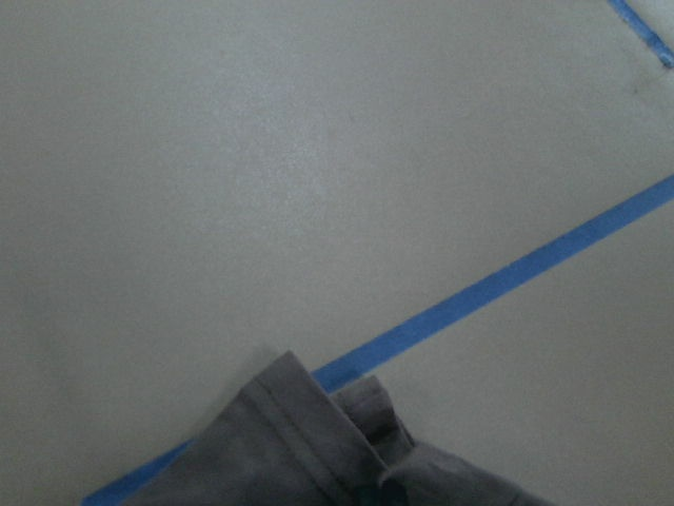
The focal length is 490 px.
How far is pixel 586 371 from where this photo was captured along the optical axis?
19.8 centimetres

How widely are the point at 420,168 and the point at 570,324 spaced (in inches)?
3.70

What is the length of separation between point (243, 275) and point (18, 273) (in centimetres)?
8.7

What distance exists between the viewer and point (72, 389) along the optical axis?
17.6cm

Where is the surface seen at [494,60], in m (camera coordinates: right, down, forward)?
(0.082, -0.100, 0.256)

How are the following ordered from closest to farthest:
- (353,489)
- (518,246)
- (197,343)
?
(353,489), (197,343), (518,246)

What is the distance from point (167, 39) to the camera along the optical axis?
0.24 meters

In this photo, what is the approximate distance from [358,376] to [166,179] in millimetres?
117

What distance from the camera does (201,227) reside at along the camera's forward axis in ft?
0.67

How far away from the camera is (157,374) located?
0.18 m

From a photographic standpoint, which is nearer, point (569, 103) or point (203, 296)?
point (203, 296)

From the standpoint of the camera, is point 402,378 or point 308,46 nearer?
point 402,378

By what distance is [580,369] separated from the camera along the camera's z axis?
199mm

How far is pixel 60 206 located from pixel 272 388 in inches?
4.64

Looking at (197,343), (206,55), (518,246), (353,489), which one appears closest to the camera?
(353,489)

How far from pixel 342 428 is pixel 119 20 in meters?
0.22

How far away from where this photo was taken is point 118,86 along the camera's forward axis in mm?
227

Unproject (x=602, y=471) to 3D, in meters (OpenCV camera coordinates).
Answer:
(0.101, 0.084, 0.185)

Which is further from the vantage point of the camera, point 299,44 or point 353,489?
point 299,44

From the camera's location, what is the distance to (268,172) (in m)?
0.22

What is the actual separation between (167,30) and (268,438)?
199 mm

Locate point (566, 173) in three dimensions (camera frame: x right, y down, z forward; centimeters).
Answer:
(10.9, -3.7, 23.4)

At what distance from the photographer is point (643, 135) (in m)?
0.25
